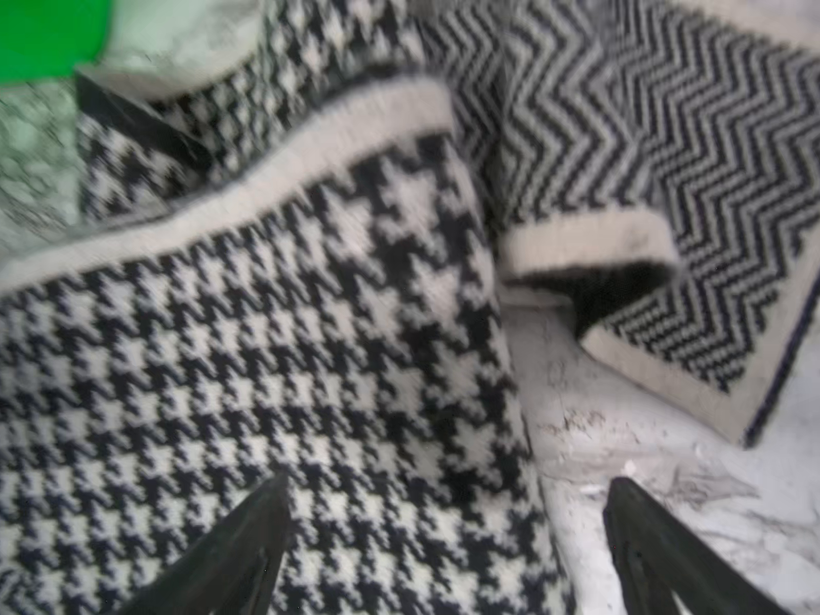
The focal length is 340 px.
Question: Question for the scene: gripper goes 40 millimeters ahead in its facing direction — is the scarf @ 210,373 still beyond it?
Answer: yes

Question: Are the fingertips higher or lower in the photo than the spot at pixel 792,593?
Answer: higher

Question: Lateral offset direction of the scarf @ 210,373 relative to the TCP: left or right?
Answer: left

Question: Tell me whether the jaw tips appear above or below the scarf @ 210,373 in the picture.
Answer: below

